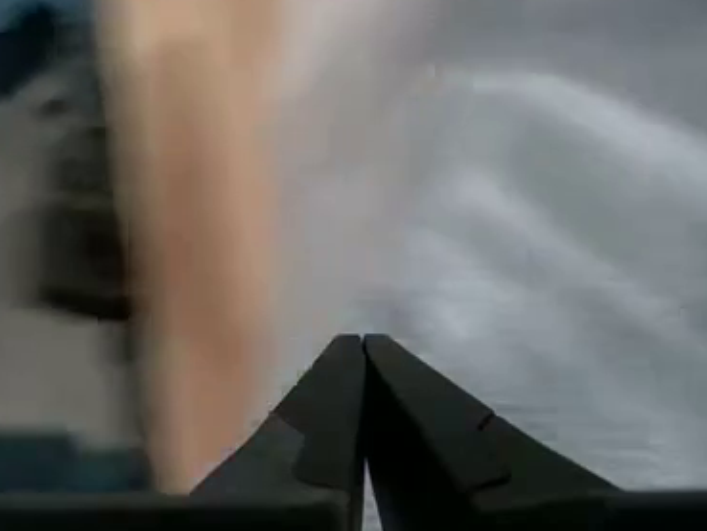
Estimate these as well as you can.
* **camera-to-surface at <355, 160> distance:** 26.5 centimeters.
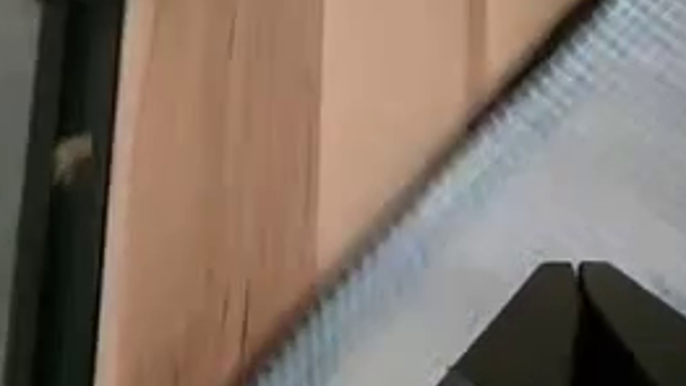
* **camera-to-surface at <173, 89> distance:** 22.8 centimeters.
